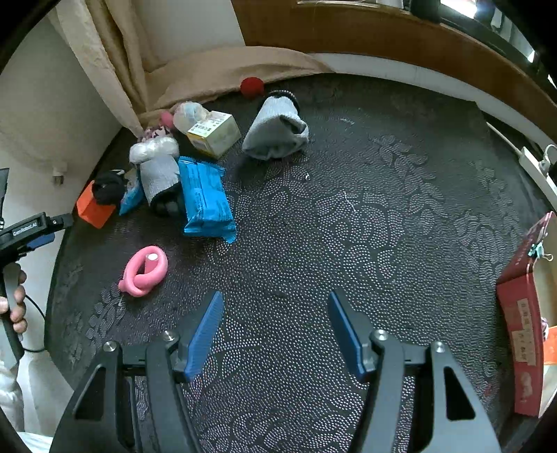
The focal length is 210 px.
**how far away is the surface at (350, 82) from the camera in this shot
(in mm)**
295mm.

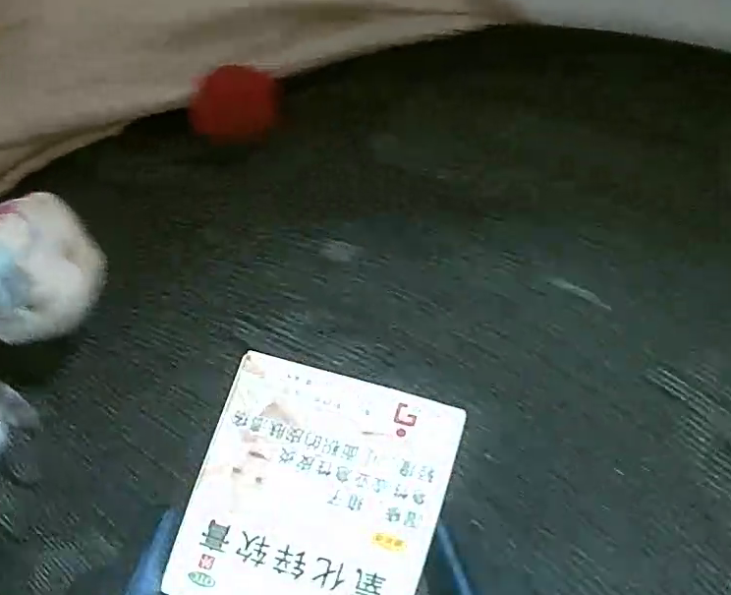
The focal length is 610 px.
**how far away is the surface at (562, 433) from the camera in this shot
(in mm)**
190mm.

